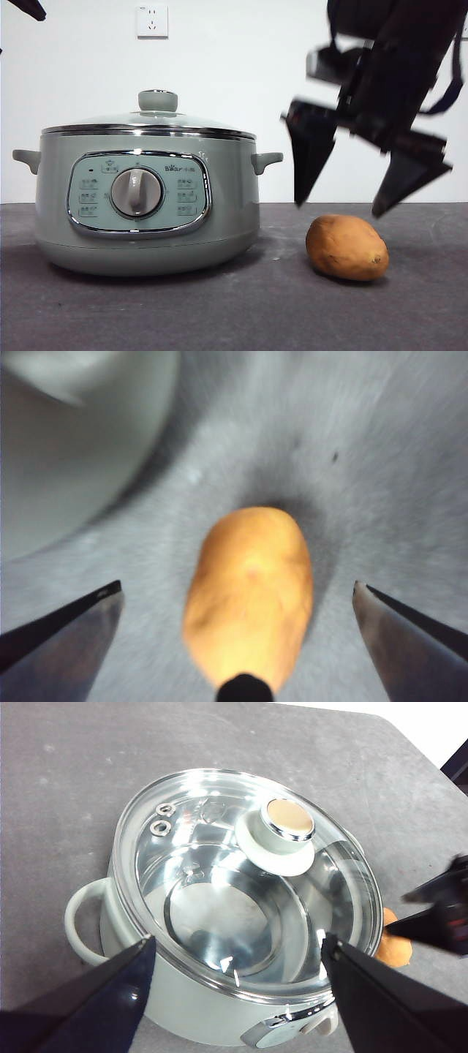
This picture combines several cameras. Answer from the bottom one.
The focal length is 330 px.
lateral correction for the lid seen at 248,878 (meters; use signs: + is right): 0.012
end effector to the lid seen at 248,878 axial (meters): 0.271
